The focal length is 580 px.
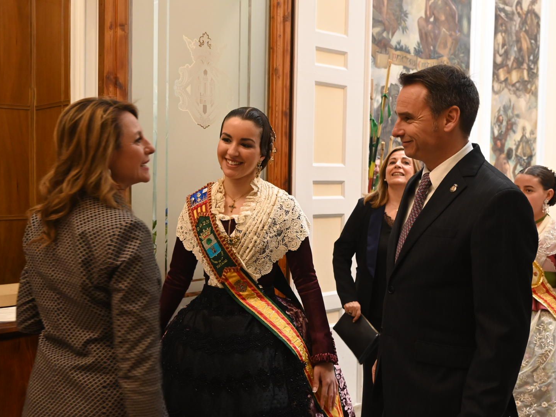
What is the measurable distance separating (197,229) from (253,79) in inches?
62.5

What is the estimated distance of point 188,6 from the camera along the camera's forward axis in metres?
3.50

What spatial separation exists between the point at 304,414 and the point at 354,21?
298 centimetres

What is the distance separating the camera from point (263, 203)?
2576 millimetres

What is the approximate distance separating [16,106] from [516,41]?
572cm

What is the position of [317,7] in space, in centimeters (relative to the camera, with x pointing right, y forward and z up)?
(28, 407, 140)

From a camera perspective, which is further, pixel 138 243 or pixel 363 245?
pixel 363 245

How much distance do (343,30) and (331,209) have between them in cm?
131

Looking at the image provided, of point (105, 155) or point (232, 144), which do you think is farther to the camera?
point (232, 144)

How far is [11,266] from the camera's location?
12.9 ft

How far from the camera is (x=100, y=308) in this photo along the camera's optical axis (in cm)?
154

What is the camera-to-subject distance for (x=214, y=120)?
144 inches

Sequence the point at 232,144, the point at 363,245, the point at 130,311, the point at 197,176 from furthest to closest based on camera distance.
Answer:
the point at 197,176
the point at 363,245
the point at 232,144
the point at 130,311

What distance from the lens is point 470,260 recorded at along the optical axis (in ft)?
5.50

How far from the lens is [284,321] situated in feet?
8.07

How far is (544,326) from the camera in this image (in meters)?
3.11

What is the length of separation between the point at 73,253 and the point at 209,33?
241cm

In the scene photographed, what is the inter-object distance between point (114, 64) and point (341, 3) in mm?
1882

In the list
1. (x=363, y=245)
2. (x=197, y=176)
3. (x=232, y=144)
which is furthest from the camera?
(x=197, y=176)

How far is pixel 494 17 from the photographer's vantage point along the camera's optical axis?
6.50 meters

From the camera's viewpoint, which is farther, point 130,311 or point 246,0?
point 246,0

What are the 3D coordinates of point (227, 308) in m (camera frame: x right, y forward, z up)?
(-0.21, 2.47, -0.42)

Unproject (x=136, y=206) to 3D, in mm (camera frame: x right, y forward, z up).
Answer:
(-791, 3290, 12)
